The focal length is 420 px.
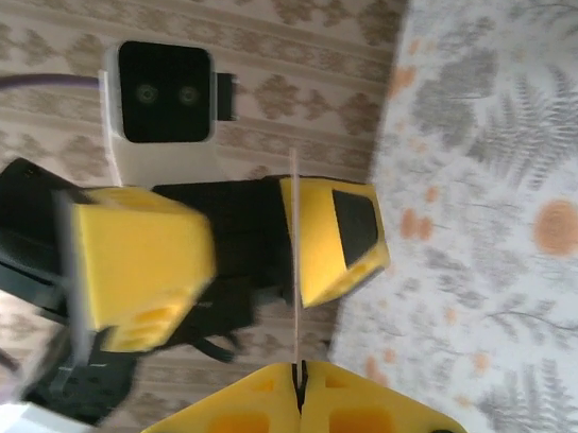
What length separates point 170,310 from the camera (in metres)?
0.115

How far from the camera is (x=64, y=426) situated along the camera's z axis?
0.906ft

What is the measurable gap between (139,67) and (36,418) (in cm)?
24.1

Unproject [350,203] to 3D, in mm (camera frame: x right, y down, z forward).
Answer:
(21, -5, 146)

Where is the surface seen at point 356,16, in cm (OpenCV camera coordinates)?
(10.4, -30.8, 64.1)

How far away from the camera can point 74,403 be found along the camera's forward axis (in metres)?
0.265

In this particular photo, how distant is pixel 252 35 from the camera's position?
620 millimetres

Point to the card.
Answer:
(295, 258)

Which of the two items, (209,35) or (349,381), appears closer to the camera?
(349,381)

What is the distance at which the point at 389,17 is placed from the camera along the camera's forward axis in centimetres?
65.1

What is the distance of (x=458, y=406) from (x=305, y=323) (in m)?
0.395

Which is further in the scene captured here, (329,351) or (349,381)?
(329,351)

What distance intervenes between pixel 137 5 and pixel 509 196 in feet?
1.775

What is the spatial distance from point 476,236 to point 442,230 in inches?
2.20

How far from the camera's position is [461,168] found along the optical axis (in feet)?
1.352

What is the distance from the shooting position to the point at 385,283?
1.771 ft

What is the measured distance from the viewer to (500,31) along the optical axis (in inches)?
15.01

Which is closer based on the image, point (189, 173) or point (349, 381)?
point (349, 381)
